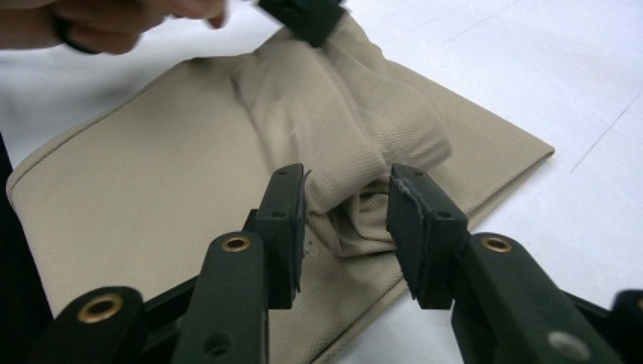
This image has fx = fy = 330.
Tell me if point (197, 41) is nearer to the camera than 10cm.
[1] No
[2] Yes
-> [1] No
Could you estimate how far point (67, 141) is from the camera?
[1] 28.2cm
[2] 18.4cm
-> [2] 18.4cm
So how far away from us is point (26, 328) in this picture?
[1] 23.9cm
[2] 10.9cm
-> [2] 10.9cm
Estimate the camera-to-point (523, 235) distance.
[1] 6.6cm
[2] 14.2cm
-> [2] 14.2cm
